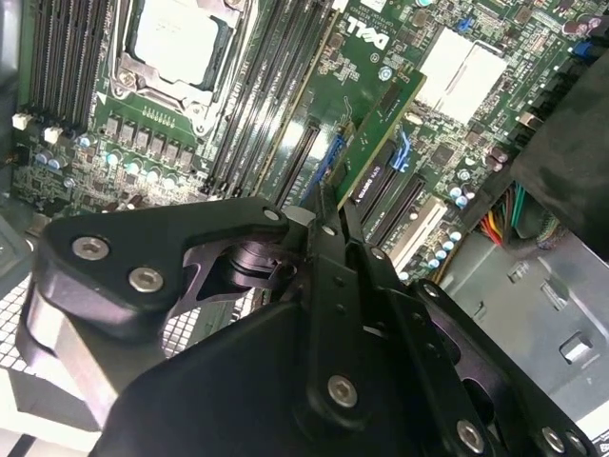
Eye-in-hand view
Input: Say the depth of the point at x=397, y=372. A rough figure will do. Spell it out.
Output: eighty-four millimetres
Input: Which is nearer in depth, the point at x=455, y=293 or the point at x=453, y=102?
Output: the point at x=453, y=102
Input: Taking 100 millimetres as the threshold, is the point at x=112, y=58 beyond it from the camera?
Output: yes
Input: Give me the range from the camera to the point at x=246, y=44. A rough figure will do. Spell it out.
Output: two hundred twenty-three millimetres
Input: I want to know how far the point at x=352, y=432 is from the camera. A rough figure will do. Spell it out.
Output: sixty-one millimetres
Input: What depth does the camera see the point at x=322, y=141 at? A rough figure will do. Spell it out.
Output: two hundred fifty-four millimetres
